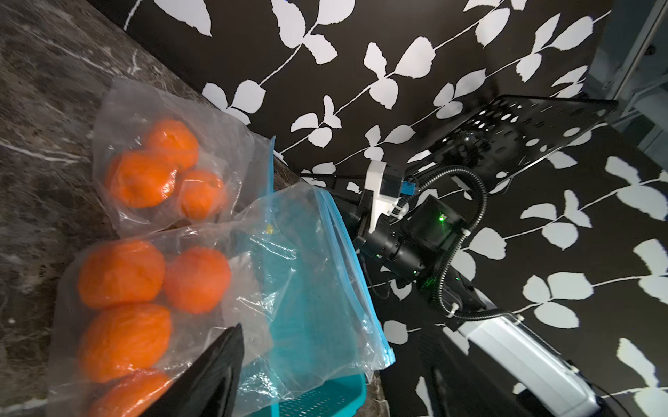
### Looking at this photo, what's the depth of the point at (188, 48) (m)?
0.497 m

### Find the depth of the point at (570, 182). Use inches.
29.4 in

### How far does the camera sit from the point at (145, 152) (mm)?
306 mm

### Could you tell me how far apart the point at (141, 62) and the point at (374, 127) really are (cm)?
59.5 cm

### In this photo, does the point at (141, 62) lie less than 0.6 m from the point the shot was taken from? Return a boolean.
true

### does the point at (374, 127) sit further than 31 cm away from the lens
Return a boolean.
true

